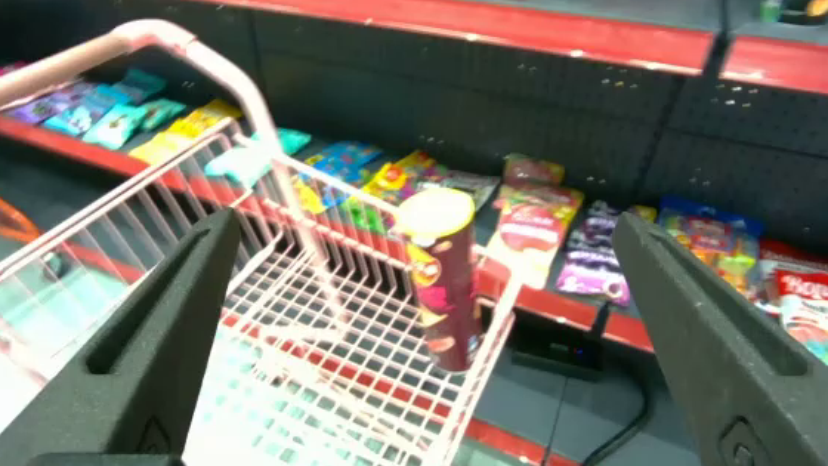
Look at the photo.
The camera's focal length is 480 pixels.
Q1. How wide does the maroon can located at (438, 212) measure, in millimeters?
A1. approx. 59 millimeters

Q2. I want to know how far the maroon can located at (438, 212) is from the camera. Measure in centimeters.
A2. approx. 44.4 centimeters

